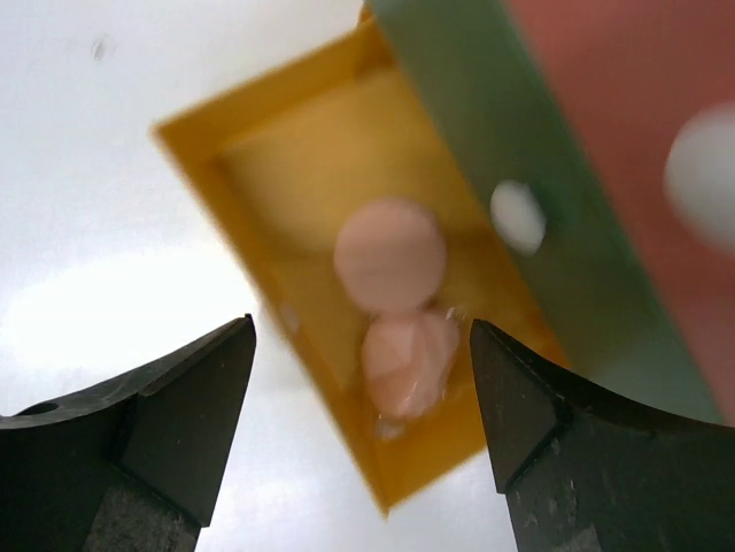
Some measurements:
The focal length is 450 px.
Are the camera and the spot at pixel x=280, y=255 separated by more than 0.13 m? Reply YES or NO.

YES

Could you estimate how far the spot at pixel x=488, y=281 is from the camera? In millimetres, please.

255 mm

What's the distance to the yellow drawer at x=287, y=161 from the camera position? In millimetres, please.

236 mm

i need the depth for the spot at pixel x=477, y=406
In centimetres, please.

24.1 cm

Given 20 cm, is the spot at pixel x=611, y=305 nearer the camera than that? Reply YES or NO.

YES

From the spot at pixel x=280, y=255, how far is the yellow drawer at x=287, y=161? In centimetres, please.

5.0 cm

